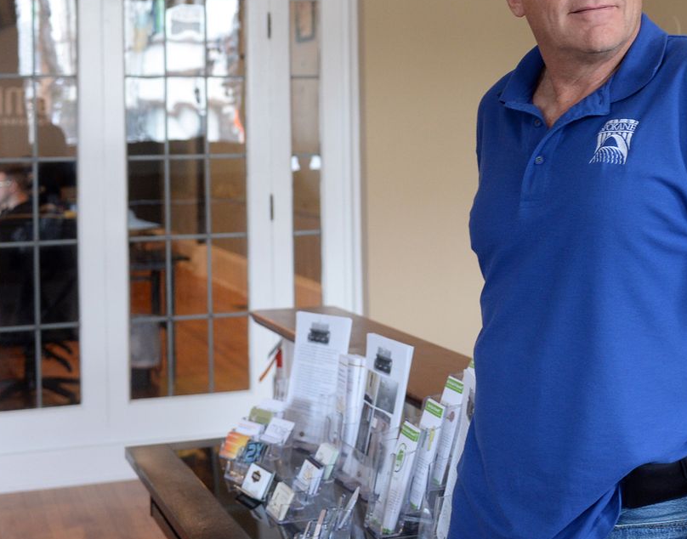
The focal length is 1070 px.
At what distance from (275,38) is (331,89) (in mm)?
366

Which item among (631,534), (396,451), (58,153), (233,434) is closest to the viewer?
(631,534)

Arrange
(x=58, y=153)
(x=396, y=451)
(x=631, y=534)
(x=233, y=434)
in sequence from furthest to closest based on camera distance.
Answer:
(x=58, y=153) > (x=233, y=434) > (x=396, y=451) > (x=631, y=534)

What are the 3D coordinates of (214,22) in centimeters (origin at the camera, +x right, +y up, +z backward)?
(-62, 118, -510)

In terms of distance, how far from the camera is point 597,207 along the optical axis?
4.22 ft

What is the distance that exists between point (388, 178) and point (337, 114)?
0.41 metres

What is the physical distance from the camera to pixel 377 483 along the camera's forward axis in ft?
6.94

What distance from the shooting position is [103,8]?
16.2 ft

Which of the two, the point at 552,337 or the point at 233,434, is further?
the point at 233,434

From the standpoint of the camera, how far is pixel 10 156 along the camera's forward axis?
16.0 ft

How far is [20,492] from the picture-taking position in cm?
496

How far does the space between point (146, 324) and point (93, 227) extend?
0.53 metres

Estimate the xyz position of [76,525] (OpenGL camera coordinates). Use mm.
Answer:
(-1100, -1054, -4475)

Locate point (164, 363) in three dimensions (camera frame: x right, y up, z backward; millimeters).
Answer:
(-856, -449, -5165)

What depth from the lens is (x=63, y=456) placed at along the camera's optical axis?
16.5ft

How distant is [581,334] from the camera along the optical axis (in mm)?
1291

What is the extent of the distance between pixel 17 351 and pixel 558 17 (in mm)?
4056

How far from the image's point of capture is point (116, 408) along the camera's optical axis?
16.7 feet

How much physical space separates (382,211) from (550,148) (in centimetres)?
386

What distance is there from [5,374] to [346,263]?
1684mm

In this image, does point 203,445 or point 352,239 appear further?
point 352,239

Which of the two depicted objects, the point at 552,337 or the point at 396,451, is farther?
the point at 396,451

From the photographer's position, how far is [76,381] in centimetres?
506
